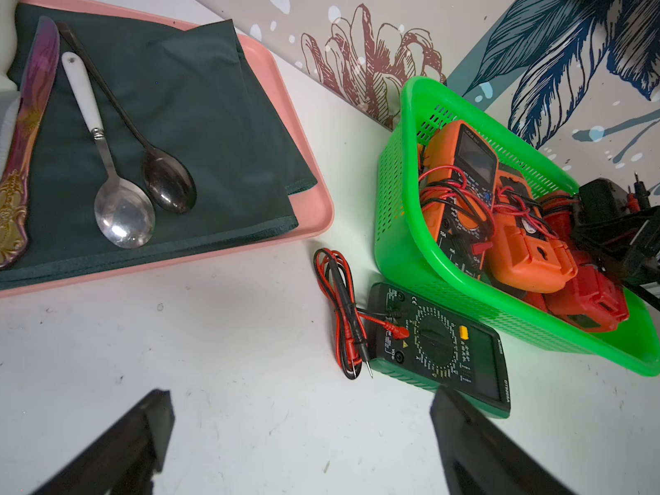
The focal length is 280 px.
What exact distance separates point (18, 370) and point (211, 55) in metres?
0.31

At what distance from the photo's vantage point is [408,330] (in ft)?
0.89

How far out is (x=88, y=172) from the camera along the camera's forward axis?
0.639ft

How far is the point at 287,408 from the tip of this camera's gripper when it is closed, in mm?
138

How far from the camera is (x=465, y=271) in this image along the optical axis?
28.7 centimetres

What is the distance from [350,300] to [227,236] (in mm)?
120

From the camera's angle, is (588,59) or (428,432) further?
(588,59)

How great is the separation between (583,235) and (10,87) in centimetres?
57.6

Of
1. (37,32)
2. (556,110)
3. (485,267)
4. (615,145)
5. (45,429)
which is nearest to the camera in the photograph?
(45,429)

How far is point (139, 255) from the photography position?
194 mm

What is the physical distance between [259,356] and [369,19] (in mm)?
430

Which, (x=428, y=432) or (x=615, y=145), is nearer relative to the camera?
(x=428, y=432)

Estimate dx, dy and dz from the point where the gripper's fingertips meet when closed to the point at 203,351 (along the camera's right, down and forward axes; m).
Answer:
(-0.085, 0.023, 0.102)

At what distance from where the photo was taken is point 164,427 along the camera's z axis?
8.7cm

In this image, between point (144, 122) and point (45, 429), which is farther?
point (144, 122)

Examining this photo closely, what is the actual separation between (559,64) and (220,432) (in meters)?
0.58

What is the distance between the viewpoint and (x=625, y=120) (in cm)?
46.4

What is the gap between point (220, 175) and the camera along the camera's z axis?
25.1 cm

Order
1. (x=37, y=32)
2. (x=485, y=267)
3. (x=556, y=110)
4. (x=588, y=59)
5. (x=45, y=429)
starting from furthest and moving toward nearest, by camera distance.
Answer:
1. (x=556, y=110)
2. (x=588, y=59)
3. (x=485, y=267)
4. (x=37, y=32)
5. (x=45, y=429)

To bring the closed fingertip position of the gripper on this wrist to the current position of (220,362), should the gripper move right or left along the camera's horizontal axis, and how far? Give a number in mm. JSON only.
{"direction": "left", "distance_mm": 73}

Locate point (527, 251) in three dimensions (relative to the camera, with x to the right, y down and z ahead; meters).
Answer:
(0.199, 0.003, 0.305)

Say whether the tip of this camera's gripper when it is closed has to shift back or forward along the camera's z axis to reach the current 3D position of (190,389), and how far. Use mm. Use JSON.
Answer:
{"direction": "forward", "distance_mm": 90}

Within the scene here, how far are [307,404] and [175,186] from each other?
19.9 cm

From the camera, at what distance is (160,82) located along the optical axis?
255 mm

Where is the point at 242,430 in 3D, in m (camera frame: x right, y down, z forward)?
(-0.063, 0.120, 0.193)

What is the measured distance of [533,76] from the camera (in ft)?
1.41

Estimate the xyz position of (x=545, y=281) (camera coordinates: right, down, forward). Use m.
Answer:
(0.227, 0.034, 0.322)
